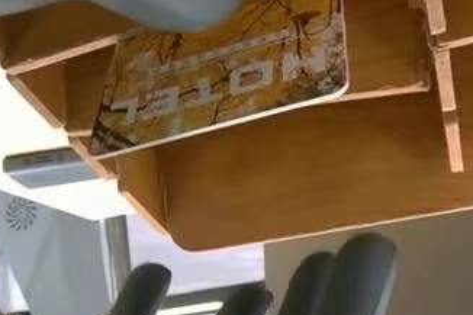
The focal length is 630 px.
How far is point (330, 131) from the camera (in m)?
0.214
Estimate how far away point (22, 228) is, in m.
1.594
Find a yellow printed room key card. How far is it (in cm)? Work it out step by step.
Pixel: (214, 79)
Endpoints: (103, 97), (344, 33)
Size in pixels = √((344 - 103)² + (97 - 33)²) = 249 px
Real size ≈ 5.6 cm
Distance = focal length × real size / size in pixels = 630 × 5.6 / 249 = 14.2 cm
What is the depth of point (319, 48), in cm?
12.6
